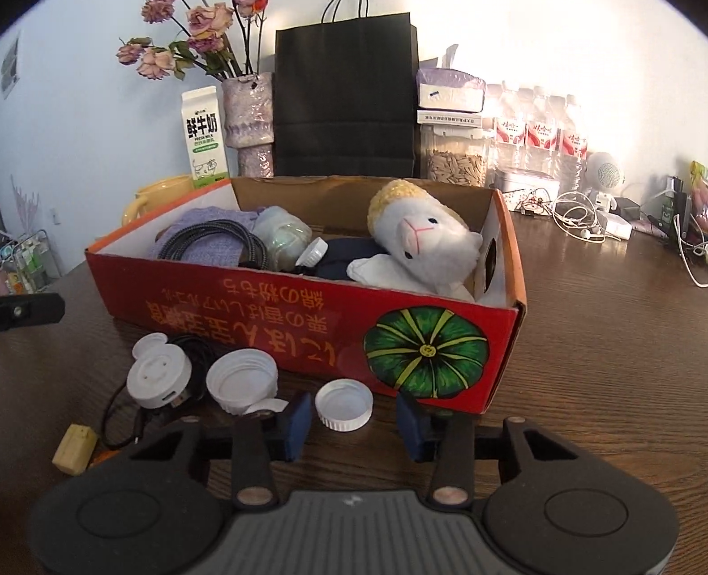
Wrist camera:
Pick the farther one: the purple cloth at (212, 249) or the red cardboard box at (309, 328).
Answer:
purple cloth
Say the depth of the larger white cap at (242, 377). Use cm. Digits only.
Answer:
17.1
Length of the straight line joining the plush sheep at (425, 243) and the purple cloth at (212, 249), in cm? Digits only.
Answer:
16.4
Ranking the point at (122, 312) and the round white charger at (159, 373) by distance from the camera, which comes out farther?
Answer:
point at (122, 312)
